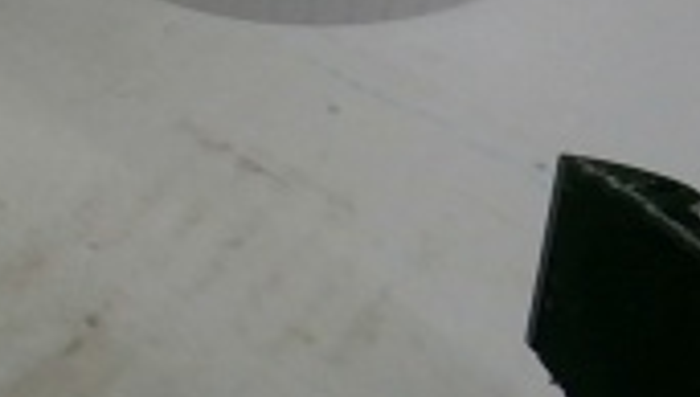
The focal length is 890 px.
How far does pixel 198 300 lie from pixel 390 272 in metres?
0.041

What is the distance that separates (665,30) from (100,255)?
0.160m

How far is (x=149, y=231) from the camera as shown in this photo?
190mm

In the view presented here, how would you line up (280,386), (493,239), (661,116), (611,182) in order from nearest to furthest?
(611,182) < (280,386) < (493,239) < (661,116)

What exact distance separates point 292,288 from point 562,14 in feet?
0.388

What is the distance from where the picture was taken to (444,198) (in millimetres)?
207

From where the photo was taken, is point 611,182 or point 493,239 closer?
point 611,182

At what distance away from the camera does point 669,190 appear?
0.101m

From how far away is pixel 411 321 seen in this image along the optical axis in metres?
0.184

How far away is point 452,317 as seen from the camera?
0.186m

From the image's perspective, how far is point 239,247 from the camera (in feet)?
0.624

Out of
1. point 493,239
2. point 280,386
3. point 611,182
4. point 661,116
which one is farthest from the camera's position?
point 661,116

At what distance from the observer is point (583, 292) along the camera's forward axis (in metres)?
0.105

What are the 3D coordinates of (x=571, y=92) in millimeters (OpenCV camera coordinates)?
(52, -25, 236)

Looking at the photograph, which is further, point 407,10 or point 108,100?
point 407,10

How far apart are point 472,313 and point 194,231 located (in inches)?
2.35

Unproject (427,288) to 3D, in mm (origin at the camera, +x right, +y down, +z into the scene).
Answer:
(15, 19, 190)

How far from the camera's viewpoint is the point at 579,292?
0.344ft

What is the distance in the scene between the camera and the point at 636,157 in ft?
0.733

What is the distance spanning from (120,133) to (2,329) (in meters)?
0.060

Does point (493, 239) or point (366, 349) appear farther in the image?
point (493, 239)

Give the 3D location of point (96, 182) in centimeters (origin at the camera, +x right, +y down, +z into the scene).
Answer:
(-5.7, -0.4, 19.7)

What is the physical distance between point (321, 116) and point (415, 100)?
0.94 inches
